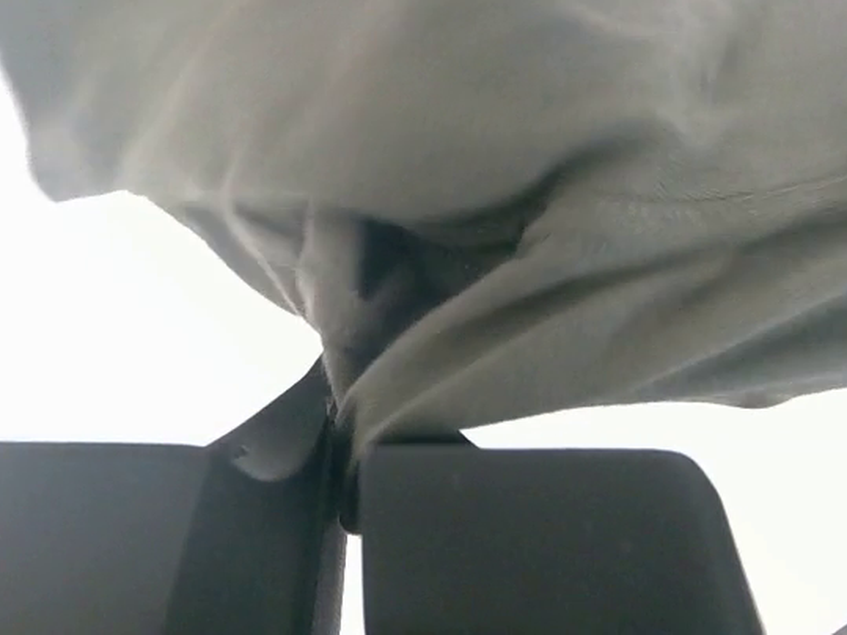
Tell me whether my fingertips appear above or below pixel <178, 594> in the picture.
above

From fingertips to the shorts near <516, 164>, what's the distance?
approx. 5.8 centimetres

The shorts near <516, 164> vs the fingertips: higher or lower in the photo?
higher

